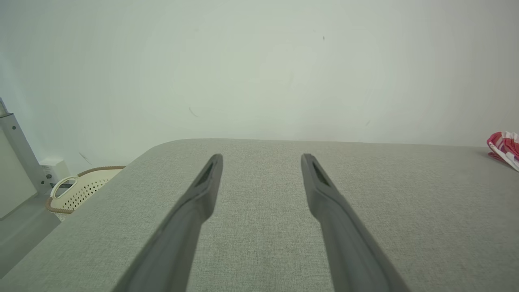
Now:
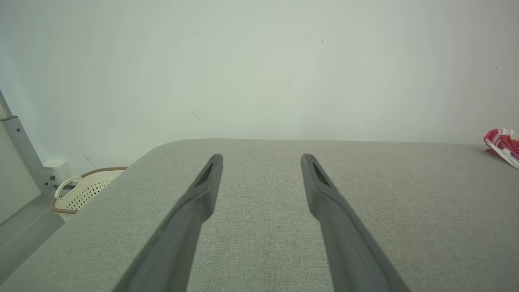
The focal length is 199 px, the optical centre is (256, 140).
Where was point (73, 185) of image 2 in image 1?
[69, 183]
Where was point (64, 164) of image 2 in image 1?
[60, 163]
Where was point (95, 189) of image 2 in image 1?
[92, 188]
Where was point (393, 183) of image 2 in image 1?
[396, 187]
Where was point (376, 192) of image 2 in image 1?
[379, 196]
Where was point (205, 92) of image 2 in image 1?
[204, 91]
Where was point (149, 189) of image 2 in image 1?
[145, 191]
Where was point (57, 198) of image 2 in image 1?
[53, 198]
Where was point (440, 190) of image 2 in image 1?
[444, 194]
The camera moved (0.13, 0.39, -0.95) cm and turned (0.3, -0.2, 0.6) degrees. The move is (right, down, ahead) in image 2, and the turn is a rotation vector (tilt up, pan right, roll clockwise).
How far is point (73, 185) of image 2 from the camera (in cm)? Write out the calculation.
Same point in image 1: (69, 183)
Lens distortion: too large to triangulate
Estimated depth ≈ 67.7 cm
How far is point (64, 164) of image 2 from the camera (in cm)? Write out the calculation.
Same point in image 1: (60, 163)
Lens distortion: too large to triangulate
Estimated depth ≈ 76.8 cm
